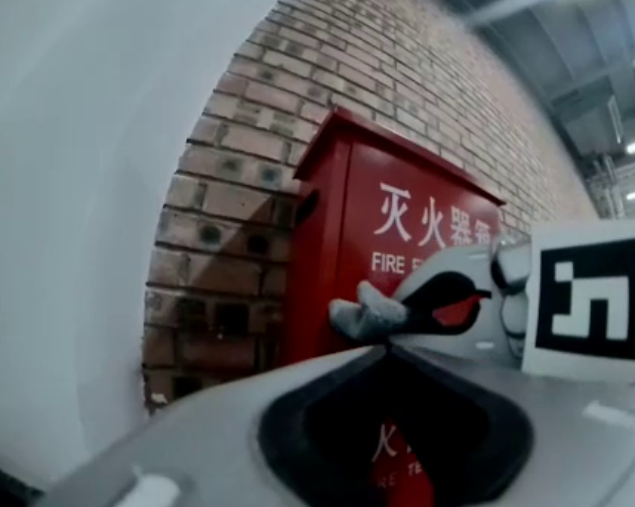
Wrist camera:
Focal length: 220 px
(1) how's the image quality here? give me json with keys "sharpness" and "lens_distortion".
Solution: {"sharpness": "somewhat soft", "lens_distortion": "strong, wide-angle"}
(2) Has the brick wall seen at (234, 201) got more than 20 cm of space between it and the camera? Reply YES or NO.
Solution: YES.
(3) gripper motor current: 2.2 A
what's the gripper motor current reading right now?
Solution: 2.2 A
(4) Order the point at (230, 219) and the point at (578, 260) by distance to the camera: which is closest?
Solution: I'd say the point at (578, 260).
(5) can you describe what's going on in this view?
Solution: a gripper is reaching toward a red metal cabinet with white chinese and english lettering, which stands against a brick wall. there's a smooth pale wall on the left and a black and white square marker on the right. part of a high ceiling with lights shows in the top right.
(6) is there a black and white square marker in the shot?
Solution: yes, on the right
